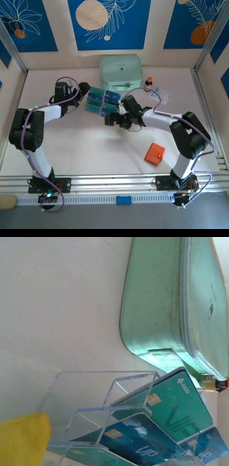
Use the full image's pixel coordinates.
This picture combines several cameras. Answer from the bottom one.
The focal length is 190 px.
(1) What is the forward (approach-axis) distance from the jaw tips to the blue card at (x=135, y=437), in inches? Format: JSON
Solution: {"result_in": 0.8}
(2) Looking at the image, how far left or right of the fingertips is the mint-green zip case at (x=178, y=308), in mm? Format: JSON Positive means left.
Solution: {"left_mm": -38}
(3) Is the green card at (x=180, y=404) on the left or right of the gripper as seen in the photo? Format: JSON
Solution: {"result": "right"}
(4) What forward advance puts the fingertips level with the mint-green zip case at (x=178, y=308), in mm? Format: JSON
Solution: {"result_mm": 131}
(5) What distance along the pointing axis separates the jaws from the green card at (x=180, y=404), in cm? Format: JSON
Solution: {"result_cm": 3.6}
